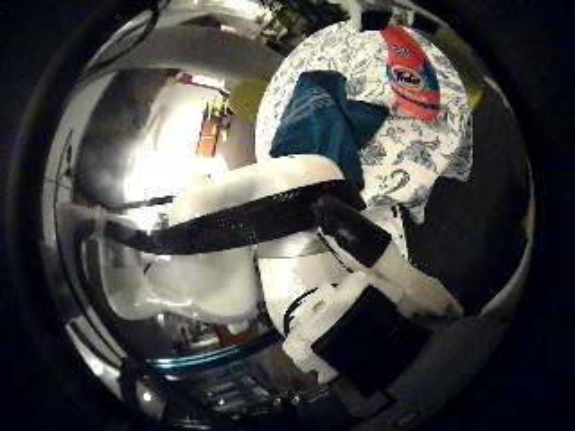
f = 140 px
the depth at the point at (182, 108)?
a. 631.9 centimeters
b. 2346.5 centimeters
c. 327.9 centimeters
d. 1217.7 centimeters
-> c
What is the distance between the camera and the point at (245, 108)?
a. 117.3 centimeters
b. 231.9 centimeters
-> a
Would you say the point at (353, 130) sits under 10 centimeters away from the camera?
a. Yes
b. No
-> b
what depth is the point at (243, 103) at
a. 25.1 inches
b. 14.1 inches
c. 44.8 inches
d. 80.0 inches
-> c
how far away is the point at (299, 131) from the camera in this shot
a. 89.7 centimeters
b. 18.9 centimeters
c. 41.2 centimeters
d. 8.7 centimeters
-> c
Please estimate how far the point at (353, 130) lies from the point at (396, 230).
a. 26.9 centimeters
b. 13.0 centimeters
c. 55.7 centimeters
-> a
